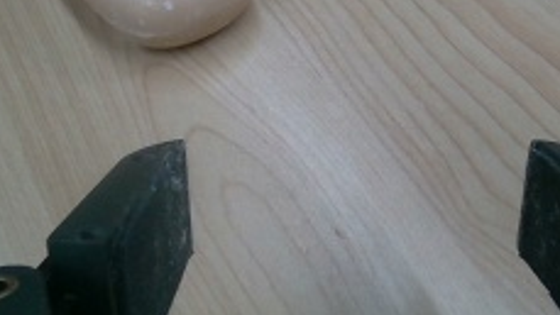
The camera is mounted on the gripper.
(1) In the actual world, pixel (253, 286) is how far from pixel (324, 3)?
Solution: My estimate is 4.1 inches.
(2) In the actual world, pixel (191, 120) is how far from pixel (414, 94)?
Solution: My estimate is 2.8 inches.
(3) In the actual world, pixel (309, 98) is how far from pixel (28, 18)?
Solution: My estimate is 4.1 inches.
(4) Compute the depth of pixel (414, 94) in camera coordinates.
Solution: I'd estimate 6.6 inches.
